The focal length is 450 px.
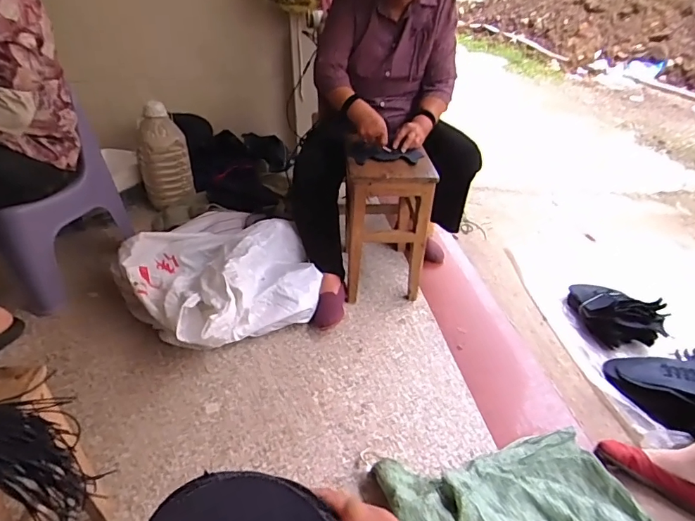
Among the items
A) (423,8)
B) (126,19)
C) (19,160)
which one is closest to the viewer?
(19,160)

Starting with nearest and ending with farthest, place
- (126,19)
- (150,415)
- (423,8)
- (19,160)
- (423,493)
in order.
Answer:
(423,493)
(150,415)
(19,160)
(423,8)
(126,19)

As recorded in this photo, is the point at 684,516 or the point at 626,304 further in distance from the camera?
the point at 626,304

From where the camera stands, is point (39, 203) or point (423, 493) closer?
point (423, 493)

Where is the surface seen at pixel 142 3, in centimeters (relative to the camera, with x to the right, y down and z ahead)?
(-96.6, -120.7, 214.0)

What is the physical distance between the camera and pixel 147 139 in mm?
1702

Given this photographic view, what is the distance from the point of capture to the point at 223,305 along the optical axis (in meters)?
1.100

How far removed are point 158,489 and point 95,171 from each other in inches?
37.43

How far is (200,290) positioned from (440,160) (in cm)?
91.5

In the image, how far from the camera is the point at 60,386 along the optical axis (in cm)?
111.7

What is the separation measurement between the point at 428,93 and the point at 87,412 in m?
1.309

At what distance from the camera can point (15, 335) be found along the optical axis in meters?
1.257

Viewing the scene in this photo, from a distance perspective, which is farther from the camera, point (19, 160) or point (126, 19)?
point (126, 19)

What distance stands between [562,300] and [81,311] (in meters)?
1.534

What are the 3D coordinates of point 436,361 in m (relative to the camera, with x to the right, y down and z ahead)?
(0.244, 0.277, 1.247)

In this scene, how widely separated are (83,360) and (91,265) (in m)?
0.523

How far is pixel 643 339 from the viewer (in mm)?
1466

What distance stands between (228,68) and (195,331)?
1.595 metres

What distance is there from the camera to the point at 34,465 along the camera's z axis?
1.873 ft

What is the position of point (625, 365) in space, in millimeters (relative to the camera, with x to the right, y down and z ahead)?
(784, 297, 1284)

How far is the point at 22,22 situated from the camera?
1.041 m

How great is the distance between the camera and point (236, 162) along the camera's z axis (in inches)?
82.91

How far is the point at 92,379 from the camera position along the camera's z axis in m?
1.124
